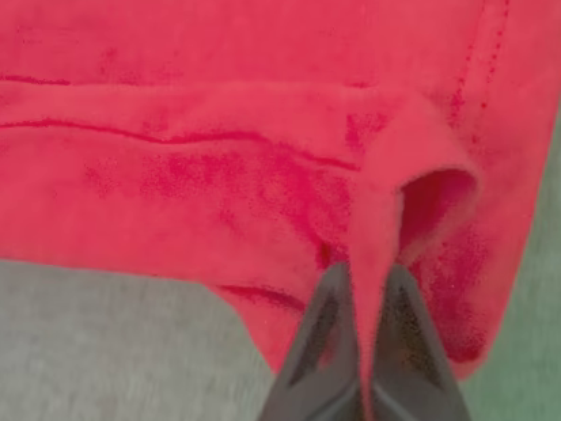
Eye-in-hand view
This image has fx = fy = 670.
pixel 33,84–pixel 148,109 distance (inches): 1.1
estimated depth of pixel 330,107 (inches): 4.7
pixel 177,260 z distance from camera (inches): 5.1
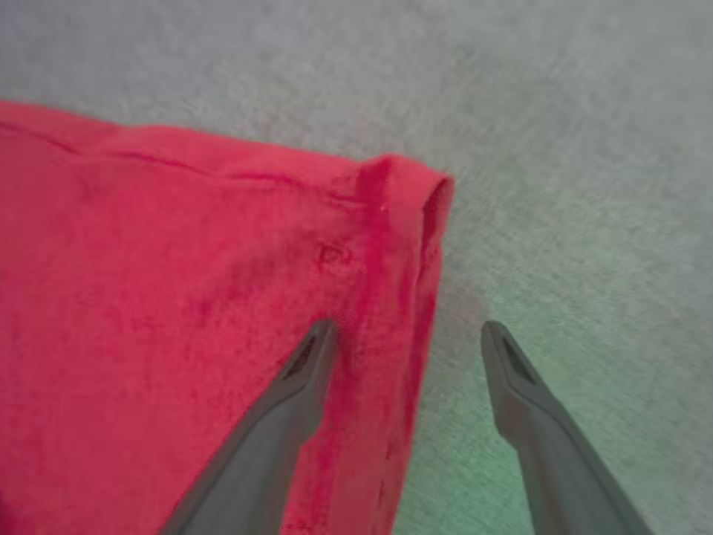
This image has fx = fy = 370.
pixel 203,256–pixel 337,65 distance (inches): 3.1
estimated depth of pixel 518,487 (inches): 4.6
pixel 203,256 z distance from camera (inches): 4.7
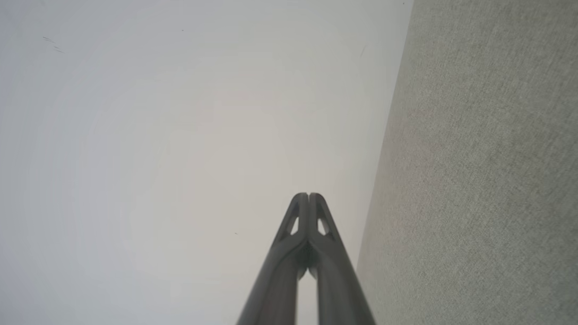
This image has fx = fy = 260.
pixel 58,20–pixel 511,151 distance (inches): 24.5
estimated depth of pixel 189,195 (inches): 22.1
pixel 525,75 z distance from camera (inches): 5.5
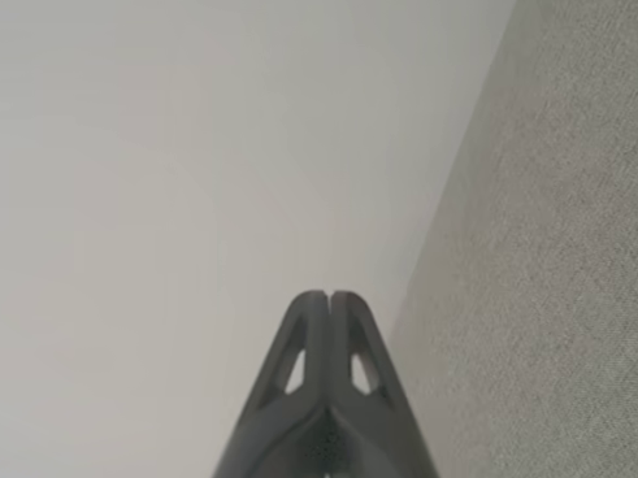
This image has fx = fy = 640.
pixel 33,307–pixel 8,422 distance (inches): 4.9
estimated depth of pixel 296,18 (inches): 17.9
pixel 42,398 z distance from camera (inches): 22.6
